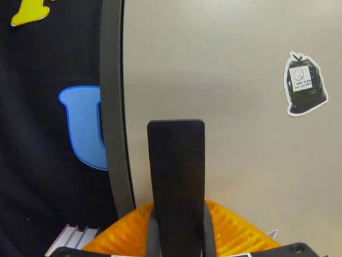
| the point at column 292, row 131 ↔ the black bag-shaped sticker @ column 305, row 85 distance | 4.0 cm. |
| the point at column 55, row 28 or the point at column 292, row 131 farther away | The point at column 55, row 28. |
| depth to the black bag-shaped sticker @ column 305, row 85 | 12.7 cm. |
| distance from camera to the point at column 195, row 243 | 11.1 cm. |
